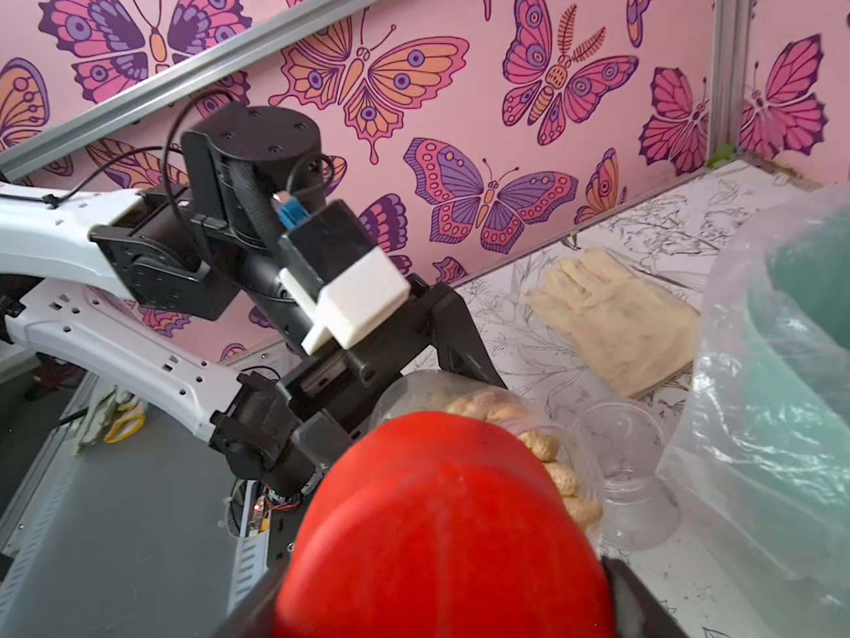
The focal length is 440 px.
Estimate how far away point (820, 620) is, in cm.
17.4
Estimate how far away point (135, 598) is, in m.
0.525
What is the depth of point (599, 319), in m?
0.559
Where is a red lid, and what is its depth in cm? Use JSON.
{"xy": [445, 617], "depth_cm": 7.8}
